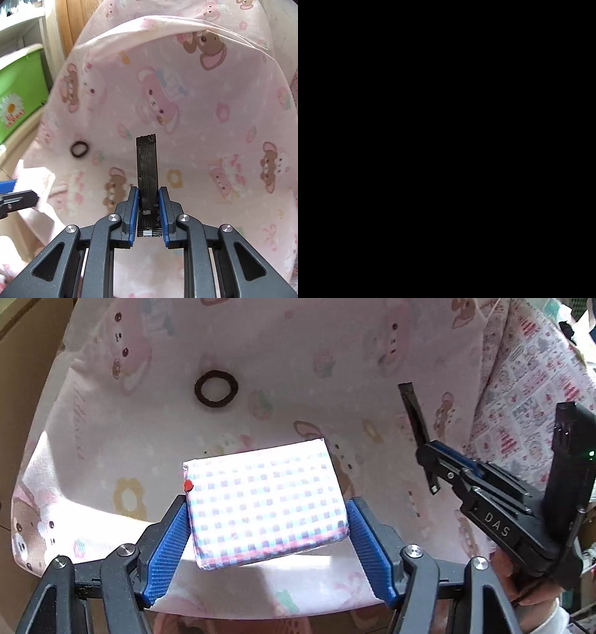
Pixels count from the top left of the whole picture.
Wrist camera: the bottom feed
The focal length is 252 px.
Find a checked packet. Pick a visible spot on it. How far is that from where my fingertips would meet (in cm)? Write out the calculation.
Where the fingertips would meet: pixel (268, 499), depth ~ 13.1 cm
Checked packet: pixel (266, 504), depth ~ 10.6 cm
Ahead = object depth - fingertip depth = 10.6 - 13.1 = -2.5 cm
Right of the fingertips ~ -0.1 cm
Down from the fingertips ~ -0.4 cm
Total distance = sqrt(ahead**2 + right**2 + down**2) = sqrt((-2.5)**2 + (-0.1)**2 + (-0.4)**2) = 2.5 cm
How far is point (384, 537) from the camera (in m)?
0.08
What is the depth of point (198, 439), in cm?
20.3
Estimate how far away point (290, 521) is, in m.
0.10
